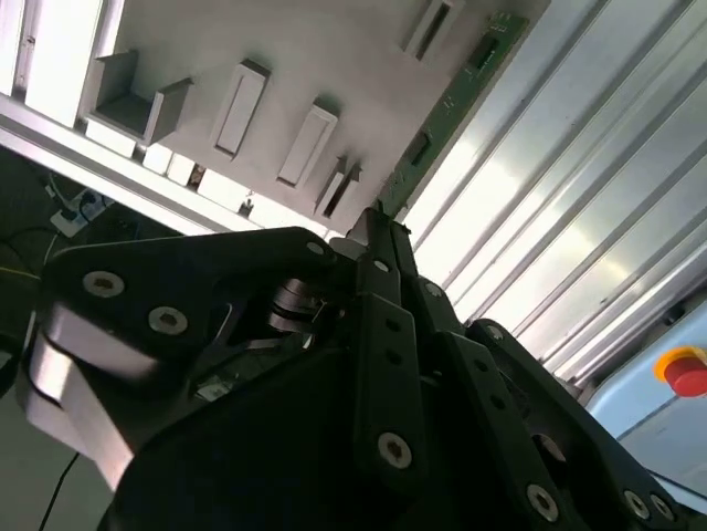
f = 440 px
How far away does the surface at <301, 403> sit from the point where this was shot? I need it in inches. roughly 2.9 inches
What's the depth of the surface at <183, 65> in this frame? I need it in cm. roughly 25.9 centimetres
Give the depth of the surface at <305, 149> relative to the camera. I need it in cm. roughly 27.4 centimetres
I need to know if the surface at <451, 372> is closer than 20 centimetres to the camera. yes
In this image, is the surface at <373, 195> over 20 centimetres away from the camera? yes
